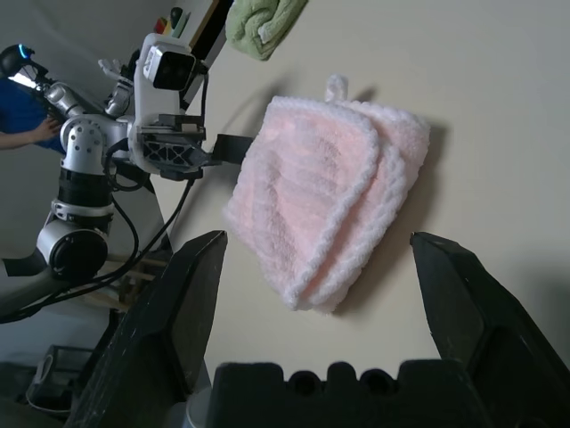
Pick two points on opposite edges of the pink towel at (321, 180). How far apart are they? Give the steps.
Actual size ≈ 11.2 cm
Opposite edges: (268, 281), (363, 103)
Apparent size = √((363 - 268)² + (281 - 103)²) = 202 px
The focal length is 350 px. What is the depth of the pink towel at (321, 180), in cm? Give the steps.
Distance = focal length · actual size / apparent size = 350 · 11.2 / 202 = 19.4 cm
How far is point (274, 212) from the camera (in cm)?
21.0
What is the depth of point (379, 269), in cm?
19.0
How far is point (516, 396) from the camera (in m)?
0.069
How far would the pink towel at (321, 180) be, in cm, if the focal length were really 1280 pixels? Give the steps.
Distance = focal length · actual size / apparent size = 1280 · 11.2 / 202 = 71.0 cm
